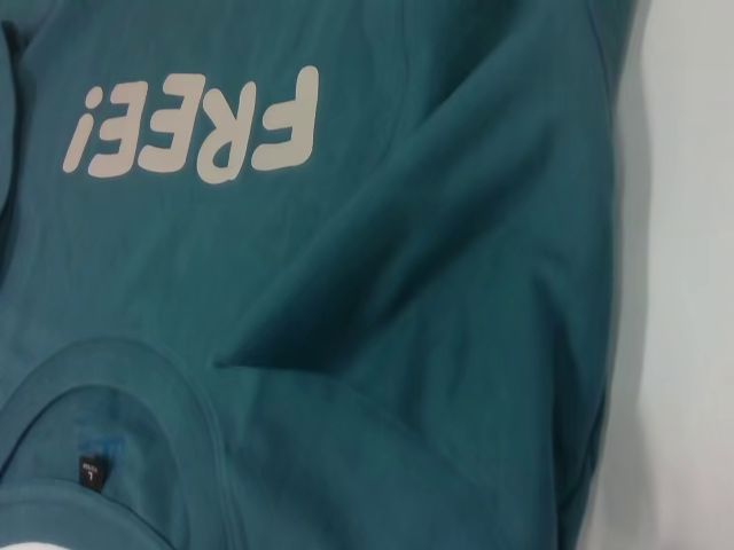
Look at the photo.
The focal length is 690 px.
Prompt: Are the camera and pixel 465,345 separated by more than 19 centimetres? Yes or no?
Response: Yes

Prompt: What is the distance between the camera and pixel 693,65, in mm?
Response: Approximately 238 millimetres

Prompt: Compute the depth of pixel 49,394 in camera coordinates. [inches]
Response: Approximately 14.4 inches

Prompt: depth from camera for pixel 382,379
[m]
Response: Approximately 0.266 metres

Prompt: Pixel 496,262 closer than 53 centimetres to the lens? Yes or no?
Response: Yes

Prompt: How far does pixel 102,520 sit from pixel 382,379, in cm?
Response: Approximately 16.2 centimetres

